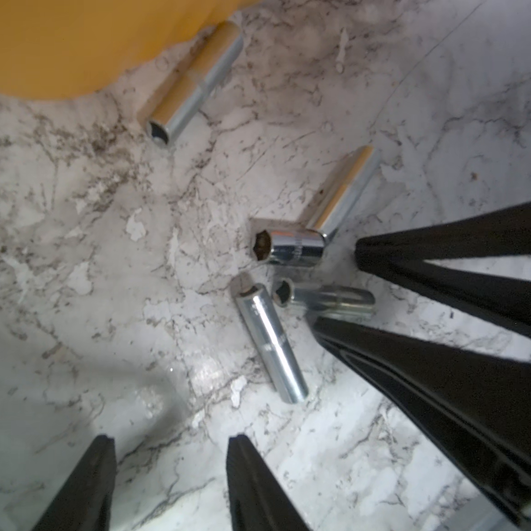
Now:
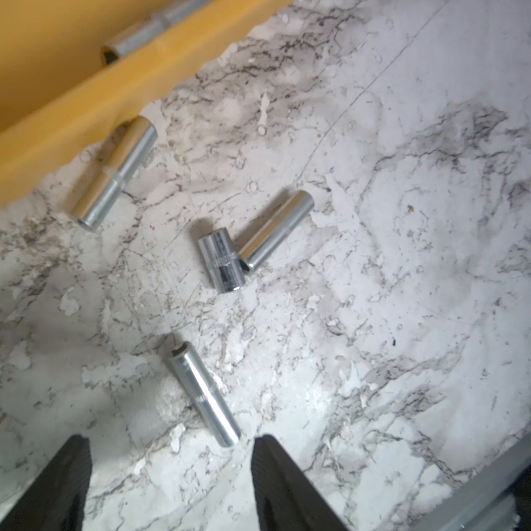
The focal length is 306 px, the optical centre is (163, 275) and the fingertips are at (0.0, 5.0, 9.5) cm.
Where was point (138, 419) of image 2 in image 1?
[199, 365]
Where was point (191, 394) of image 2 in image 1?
[258, 343]
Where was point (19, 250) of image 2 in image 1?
[86, 158]
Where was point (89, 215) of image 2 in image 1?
[172, 120]
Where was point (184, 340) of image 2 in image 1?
[254, 282]
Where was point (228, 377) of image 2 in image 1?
[292, 331]
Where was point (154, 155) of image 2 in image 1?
[232, 75]
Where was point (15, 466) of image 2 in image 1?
[68, 404]
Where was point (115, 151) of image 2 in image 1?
[196, 60]
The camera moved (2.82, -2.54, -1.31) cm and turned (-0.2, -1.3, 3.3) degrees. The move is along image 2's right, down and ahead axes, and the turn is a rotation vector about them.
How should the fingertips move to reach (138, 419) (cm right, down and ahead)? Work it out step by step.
Same point in image 1: (199, 365)
Lens distortion: small
With the camera's turn undone = (199, 365) rotated by (0.2, 1.3, -3.3) degrees = (211, 362)
Shift in x = 211 - 138 = 73 px
Pixels from centre = 211 - 163 = 48 px
Depth = (focal length · move right - pixels from centre · move ahead) / shift = (306 · 2.82 - 48 · (-1.31)) / 73 = (862.92 - (-62.88)) / 73 = 925.8 / 73 = 12.7 cm
Right of the camera ≈ -1.1 cm
Down from the camera ≈ 5.6 cm
Offset = (right, down, depth) - fingertips = (-1.1, 5.6, 12.7) - (0.0, 5.0, 9.5) = (-1.1, 0.6, 3.2) cm
Would the fingertips close on that exact spot? no
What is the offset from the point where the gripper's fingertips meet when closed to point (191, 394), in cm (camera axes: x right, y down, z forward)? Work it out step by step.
Same point in image 1: (258, 343)
Lens distortion: small
With the camera's turn undone = (258, 343) rotated by (0.2, 1.3, -3.3) degrees = (269, 337)
Shift in x = 269 - 191 = 78 px
Pixels from centre = 269 - 163 = 106 px
Depth = (focal length · move right - pixels from centre · move ahead) / shift = (306 · 2.82 - 106 · (-1.31)) / 78 = (862.92 - (-138.86)) / 78 = 1001.78 / 78 = 12.8 cm
Right of the camera ≈ 1.2 cm
Down from the camera ≈ 4.7 cm
Offset = (right, down, depth) - fingertips = (1.2, 4.7, 12.8) - (0.0, 5.0, 9.5) = (1.2, -0.3, 3.3) cm
Would the fingertips close on that exact spot? no
